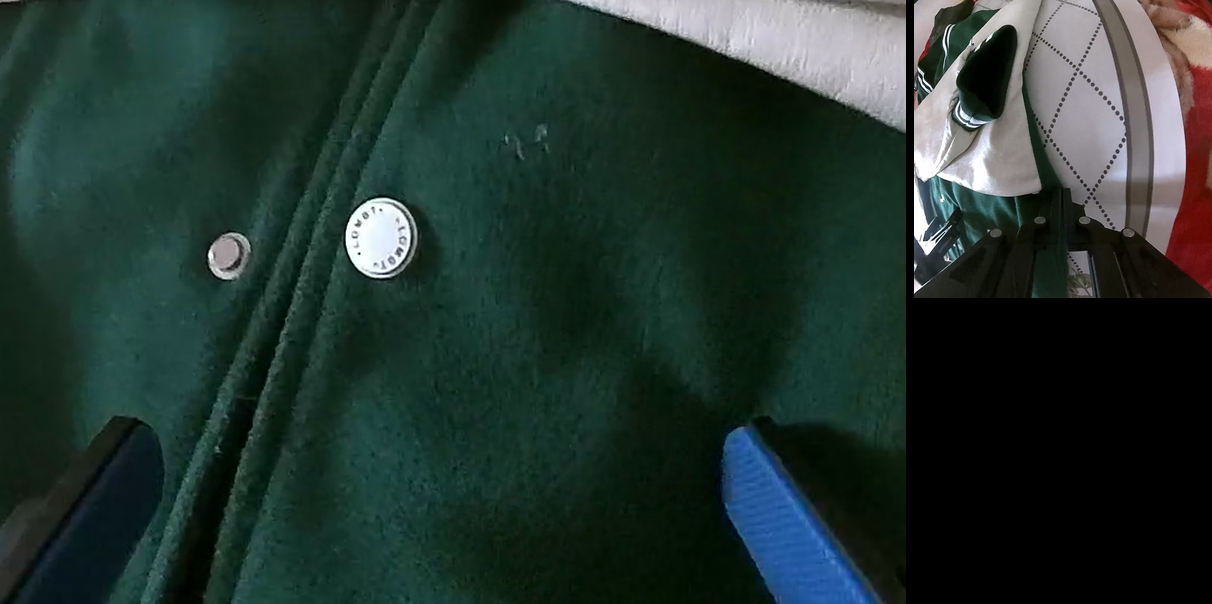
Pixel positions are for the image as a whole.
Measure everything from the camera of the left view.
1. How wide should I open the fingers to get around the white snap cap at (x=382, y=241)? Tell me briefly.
Maybe 0.5 inches.
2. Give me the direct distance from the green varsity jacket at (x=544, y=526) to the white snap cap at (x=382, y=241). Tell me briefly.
Straight line: 2.2 inches.
